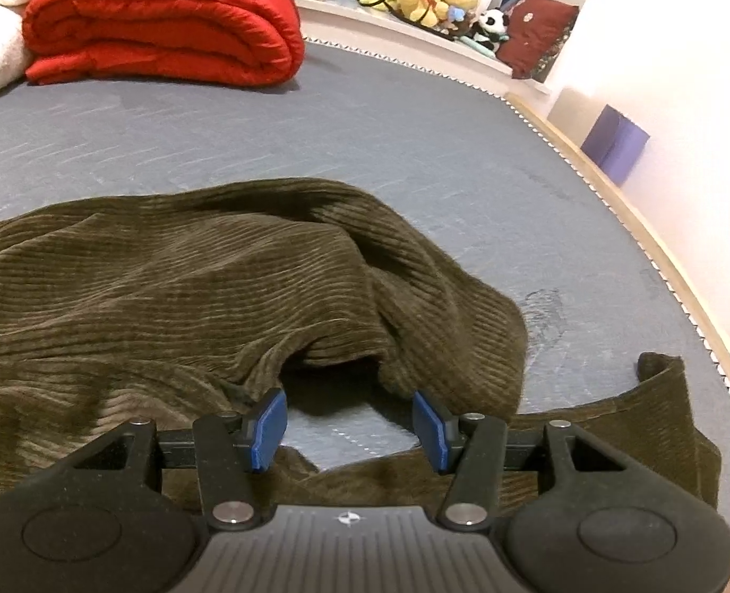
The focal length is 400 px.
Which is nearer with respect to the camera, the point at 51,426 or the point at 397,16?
the point at 51,426

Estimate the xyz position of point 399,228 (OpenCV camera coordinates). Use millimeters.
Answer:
(29, -58, 330)

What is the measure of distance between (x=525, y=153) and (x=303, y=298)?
88.5cm

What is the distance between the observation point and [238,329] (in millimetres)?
249

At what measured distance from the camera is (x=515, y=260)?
534mm

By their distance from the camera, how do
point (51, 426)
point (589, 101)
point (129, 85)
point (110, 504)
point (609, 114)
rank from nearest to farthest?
point (110, 504)
point (51, 426)
point (129, 85)
point (609, 114)
point (589, 101)

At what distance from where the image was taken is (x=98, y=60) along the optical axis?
1.710ft

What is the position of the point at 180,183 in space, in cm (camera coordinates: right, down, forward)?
(-21.9, -13.6, 42.0)

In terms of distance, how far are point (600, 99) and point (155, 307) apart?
1734mm

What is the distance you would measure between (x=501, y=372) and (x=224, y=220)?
27.0 centimetres

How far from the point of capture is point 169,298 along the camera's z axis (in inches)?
9.44

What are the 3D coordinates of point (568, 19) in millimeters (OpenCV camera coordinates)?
(744, -996, 1012)

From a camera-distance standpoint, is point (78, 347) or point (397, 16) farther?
point (397, 16)

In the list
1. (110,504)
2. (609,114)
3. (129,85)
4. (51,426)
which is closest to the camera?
(110,504)

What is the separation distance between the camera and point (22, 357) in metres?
0.180

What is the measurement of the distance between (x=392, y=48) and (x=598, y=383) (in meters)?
1.202

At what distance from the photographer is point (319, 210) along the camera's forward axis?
1.174ft

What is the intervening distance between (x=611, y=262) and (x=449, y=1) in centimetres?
115.6

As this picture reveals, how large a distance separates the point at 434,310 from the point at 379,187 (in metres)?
0.312

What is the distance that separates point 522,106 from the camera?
124.0cm

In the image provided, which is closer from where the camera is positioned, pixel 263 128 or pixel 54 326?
pixel 54 326

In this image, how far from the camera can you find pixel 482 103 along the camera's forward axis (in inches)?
44.86

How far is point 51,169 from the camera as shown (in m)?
0.363
